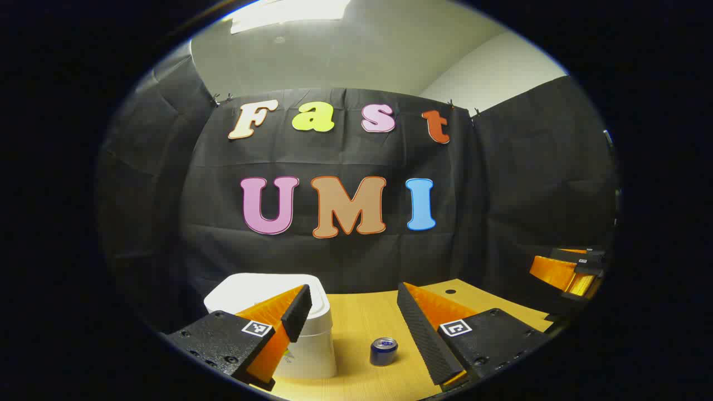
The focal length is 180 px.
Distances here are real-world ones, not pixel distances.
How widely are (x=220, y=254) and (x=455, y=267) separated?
123.0cm

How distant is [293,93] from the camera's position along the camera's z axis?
2.771ft

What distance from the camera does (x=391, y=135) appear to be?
2.758 feet

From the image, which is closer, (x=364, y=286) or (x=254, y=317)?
(x=254, y=317)

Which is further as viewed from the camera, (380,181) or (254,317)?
(380,181)

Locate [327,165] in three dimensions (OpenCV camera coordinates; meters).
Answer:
(-0.132, -0.191, 0.786)

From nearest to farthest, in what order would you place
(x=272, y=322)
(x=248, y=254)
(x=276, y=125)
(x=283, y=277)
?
(x=272, y=322), (x=283, y=277), (x=248, y=254), (x=276, y=125)

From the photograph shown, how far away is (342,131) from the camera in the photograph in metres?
0.82

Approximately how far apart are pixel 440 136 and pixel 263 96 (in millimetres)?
1132

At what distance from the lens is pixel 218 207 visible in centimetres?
67.9

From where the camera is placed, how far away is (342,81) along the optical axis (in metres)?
1.66

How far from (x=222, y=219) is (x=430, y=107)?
1390mm

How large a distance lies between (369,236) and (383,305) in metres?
0.36

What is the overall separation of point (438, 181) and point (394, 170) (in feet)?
0.78

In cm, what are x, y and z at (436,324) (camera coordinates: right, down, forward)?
(4.8, 8.4, 7.4)

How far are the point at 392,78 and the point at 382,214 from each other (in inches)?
79.87

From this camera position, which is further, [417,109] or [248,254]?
[417,109]

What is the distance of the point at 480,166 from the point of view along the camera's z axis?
0.79 m

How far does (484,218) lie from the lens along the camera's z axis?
0.76 meters

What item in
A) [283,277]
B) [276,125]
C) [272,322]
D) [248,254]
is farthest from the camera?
[276,125]

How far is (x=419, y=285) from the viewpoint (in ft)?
2.54

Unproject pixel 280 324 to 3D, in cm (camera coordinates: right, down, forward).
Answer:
(-4.6, 8.5, 7.5)

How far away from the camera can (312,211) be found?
0.75m
